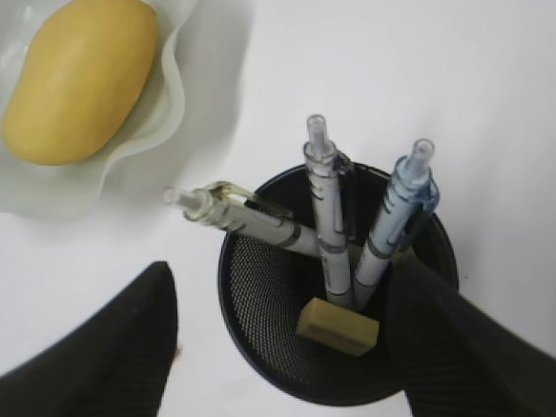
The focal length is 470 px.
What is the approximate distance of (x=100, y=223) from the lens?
30.6 cm

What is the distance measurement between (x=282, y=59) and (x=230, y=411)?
0.204m

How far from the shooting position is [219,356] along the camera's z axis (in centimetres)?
27.1

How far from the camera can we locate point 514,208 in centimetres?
23.1

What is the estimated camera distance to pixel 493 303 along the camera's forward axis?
0.230m

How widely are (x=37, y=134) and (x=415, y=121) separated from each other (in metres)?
0.209

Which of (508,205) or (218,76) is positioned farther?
(218,76)

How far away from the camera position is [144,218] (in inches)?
11.68

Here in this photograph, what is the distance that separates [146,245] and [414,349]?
22.3 cm

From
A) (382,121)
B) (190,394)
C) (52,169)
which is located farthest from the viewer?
(52,169)

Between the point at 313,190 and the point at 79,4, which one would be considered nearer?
the point at 313,190

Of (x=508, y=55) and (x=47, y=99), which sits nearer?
(x=508, y=55)

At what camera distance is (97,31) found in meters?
0.256

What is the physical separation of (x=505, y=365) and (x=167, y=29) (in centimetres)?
26.7

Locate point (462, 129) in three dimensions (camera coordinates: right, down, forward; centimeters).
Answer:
(9.6, -4.1, 24.1)

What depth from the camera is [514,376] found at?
0.071 m

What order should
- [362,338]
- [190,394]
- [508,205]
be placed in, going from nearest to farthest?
[362,338], [508,205], [190,394]

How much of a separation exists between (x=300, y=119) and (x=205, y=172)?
0.219 ft

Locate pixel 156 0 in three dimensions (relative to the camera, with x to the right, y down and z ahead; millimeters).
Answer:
(-74, -127, 286)

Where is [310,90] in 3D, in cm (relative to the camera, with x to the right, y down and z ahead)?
(1.9, -6.8, 26.9)

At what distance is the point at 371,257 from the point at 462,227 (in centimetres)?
8.3

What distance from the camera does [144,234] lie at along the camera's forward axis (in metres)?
0.296

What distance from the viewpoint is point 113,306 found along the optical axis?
9.4 cm
